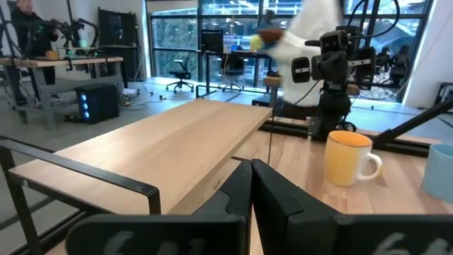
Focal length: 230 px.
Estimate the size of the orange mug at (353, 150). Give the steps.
True size ~ 11.4 cm
Edge pixels: (353, 132), (353, 183)
Size in pixels = 183 - 132 = 51 px
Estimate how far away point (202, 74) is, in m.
5.400
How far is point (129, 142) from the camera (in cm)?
32.1
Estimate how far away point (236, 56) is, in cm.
467.3
